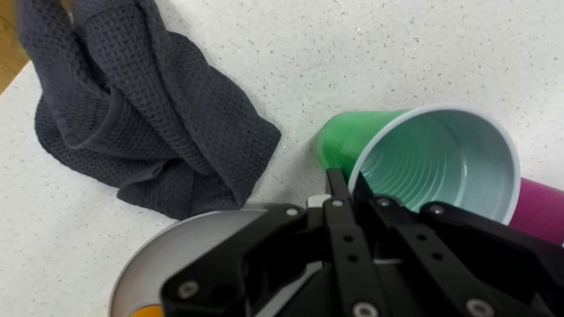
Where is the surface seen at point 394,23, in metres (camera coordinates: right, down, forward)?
(0.092, -0.111, 0.271)

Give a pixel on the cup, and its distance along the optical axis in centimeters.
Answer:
(436,154), 20.0 centimeters

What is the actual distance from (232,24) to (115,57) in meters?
0.10

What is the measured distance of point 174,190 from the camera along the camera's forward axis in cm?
27.1

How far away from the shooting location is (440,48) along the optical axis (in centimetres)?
28.2

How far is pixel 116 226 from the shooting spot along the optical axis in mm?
304

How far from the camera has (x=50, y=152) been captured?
25.7cm

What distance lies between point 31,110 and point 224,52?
165mm

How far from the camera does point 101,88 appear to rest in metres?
0.21

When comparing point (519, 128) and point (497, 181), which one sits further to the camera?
point (519, 128)

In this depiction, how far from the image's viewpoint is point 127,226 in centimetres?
30.5

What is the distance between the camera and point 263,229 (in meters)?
0.11

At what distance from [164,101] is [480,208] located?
0.20m

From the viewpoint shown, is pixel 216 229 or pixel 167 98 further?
pixel 216 229

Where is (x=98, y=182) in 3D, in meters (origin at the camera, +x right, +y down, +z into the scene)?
(-0.167, 0.025, 0.289)

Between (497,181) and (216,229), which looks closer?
(497,181)

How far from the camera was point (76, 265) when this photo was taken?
1.023 ft

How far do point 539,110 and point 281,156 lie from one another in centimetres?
25.2
